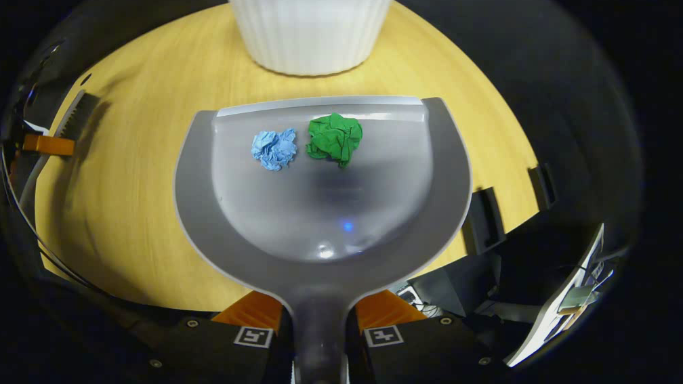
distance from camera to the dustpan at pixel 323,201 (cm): 15.6
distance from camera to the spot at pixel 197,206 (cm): 12.4
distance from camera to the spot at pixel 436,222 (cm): 13.0
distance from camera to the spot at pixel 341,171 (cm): 16.0
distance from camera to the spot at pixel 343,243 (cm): 14.7
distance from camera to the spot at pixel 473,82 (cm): 20.7
